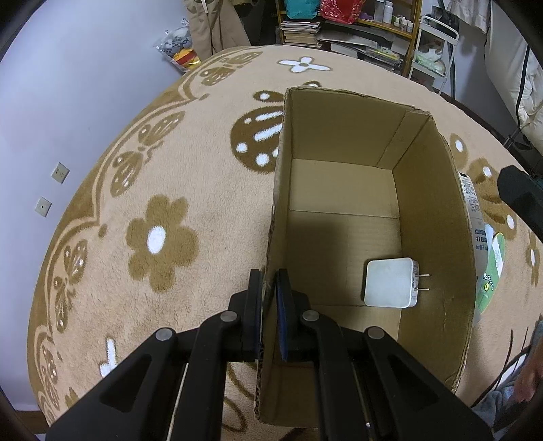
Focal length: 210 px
(1) Need the closer of the spot at (374, 291) and the tan carpet at (177, 190) to the camera. Tell me briefly. It may not be in the frame, in which case answer 'None'.
Solution: The spot at (374, 291), I think.
(2) So how far is the spot at (219, 245) from the spot at (298, 241) in metres? Tell me briefly.
Solution: That's roughly 0.085 m.
(3) Locate an open cardboard box and estimate the distance from the camera (metres). It may not be in the frame, in which case answer 'None'.
Solution: (435, 190), 0.143 m
(4) Give the depth of the spot at (364, 187) relative to the camera. Answer in metres. Tell me briefly.
Solution: 0.229 m or so.
